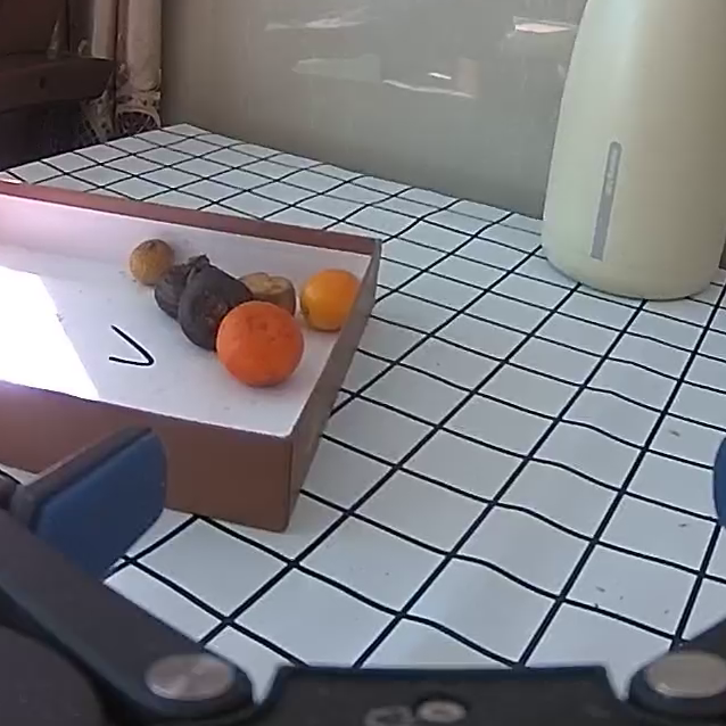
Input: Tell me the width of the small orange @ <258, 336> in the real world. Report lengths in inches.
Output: Approx. 1.7 in
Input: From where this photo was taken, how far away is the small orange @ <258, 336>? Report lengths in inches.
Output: Approx. 16.2 in
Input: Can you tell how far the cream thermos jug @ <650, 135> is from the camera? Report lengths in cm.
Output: Approx. 53.7 cm
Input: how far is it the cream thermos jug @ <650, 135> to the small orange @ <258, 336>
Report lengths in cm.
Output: Approx. 28.1 cm
